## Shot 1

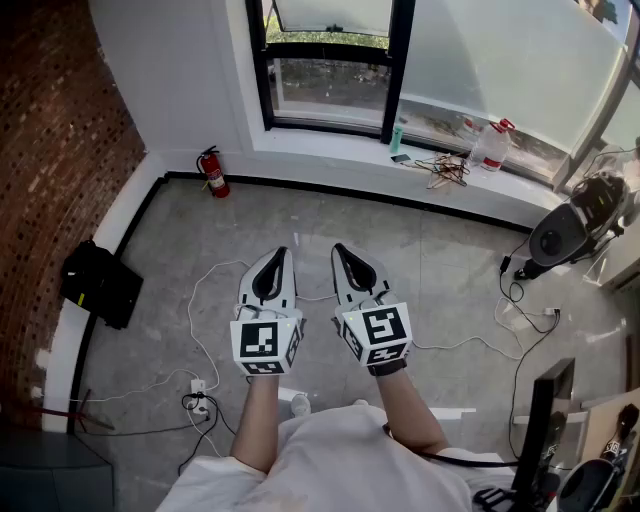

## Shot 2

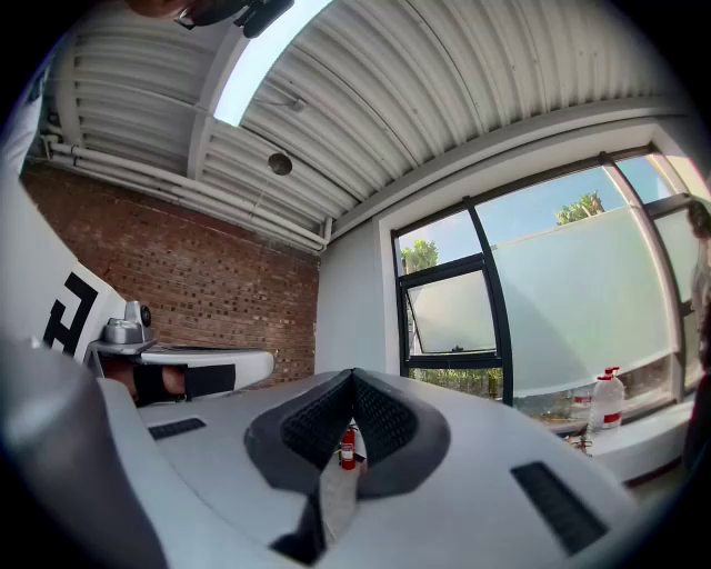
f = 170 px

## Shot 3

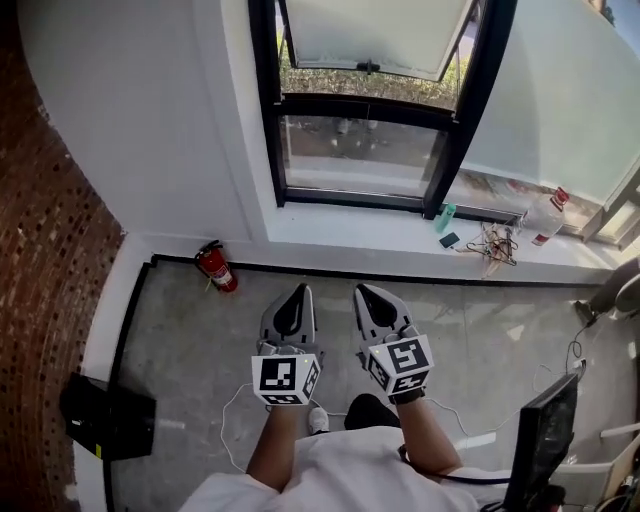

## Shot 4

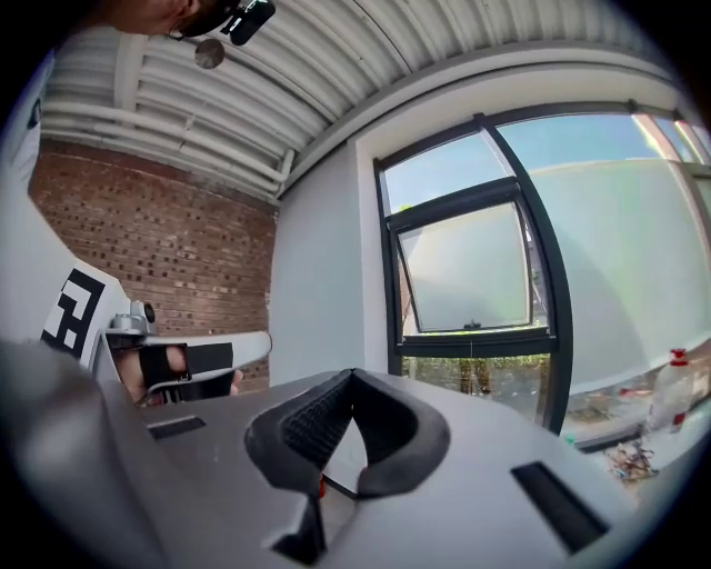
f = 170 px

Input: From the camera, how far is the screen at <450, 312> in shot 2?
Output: Roughly 1.55m from the viewpoint.
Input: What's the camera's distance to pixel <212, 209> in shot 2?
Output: The depth is 1.35m.
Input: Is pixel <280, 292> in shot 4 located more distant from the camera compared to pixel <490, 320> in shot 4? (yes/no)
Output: yes
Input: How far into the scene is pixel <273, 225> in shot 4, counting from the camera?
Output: 1.63m, roughly.
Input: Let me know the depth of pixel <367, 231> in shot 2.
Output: Maybe 1.92m.
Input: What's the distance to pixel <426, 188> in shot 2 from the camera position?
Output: Somewhere near 1.45m.
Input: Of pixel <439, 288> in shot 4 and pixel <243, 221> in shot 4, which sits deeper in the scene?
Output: Pixel <243, 221> in shot 4 sits farther back.
